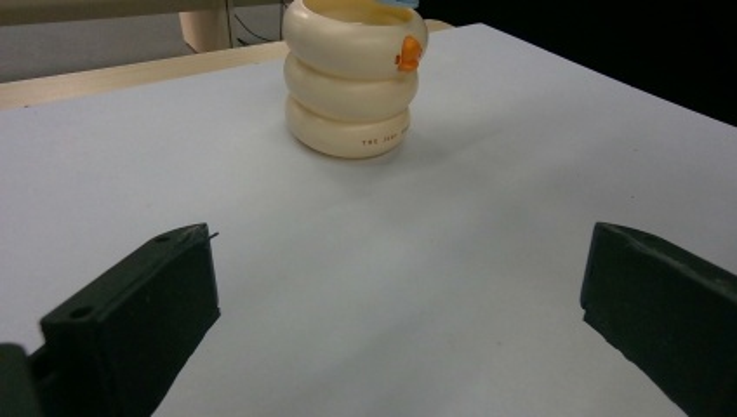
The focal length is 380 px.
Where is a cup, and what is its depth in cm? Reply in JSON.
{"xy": [351, 79], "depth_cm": 25.4}
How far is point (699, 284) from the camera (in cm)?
7.0
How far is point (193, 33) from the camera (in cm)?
206.2
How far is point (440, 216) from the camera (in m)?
0.267
